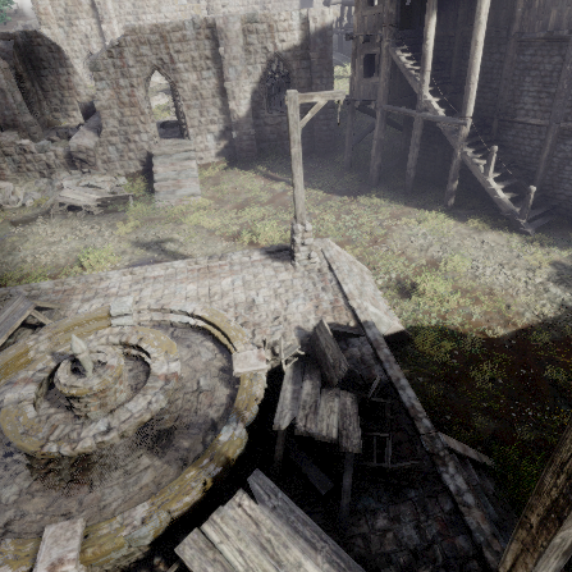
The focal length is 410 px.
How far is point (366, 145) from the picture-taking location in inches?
1047

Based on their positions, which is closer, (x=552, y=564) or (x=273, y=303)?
(x=552, y=564)

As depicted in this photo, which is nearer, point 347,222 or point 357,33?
point 347,222

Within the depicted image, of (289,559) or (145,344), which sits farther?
(145,344)

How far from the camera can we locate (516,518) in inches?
273

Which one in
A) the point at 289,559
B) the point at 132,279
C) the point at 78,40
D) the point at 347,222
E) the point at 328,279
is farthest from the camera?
the point at 78,40

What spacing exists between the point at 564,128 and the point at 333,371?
14411mm

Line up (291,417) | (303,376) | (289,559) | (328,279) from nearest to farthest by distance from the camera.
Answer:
(289,559) → (291,417) → (303,376) → (328,279)

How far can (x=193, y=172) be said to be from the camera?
925 inches

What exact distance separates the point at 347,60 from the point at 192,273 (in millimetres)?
31670

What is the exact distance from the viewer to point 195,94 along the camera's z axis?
2394cm

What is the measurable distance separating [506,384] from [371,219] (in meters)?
10.2

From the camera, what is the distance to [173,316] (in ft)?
33.4

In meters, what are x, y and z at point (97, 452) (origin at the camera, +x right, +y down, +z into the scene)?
(-3.23, 2.88, 7.13)

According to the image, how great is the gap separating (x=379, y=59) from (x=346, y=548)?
65.9 ft

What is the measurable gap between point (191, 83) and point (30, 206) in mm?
11145

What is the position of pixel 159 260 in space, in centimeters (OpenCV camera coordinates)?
(-511, -102, 1690)

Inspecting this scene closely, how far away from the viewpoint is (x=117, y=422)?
22.5 ft

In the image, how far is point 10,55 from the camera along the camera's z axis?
28.2 metres

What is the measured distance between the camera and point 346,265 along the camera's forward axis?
43.2 ft

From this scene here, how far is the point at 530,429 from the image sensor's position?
8.90 meters

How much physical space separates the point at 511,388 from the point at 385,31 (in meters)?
16.2

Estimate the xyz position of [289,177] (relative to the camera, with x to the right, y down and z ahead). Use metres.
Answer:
(0.28, -6.37, 24.31)
